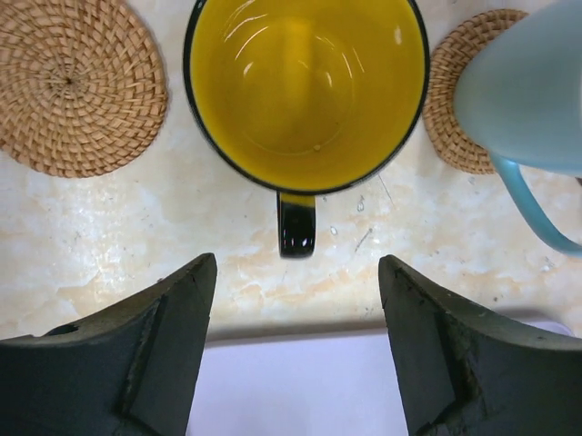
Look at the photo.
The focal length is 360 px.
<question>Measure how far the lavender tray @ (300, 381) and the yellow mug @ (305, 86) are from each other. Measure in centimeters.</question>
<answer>20.7 centimetres</answer>
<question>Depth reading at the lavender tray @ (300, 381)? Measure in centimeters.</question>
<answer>26.3 centimetres</answer>
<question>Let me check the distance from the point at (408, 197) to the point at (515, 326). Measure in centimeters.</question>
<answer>17.0 centimetres</answer>
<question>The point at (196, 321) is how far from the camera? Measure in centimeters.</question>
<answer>12.4 centimetres</answer>
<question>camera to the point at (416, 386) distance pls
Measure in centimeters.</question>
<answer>10.3 centimetres</answer>
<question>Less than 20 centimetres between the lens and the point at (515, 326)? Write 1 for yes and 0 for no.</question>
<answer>1</answer>
